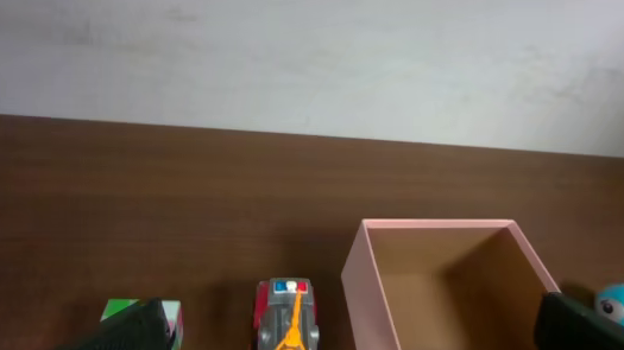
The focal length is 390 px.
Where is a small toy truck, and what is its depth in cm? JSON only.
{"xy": [285, 330], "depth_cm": 31.6}
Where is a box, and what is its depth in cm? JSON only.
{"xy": [446, 278], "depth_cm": 48.6}
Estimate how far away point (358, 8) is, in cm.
52.3
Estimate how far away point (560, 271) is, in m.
0.55
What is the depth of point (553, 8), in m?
0.59
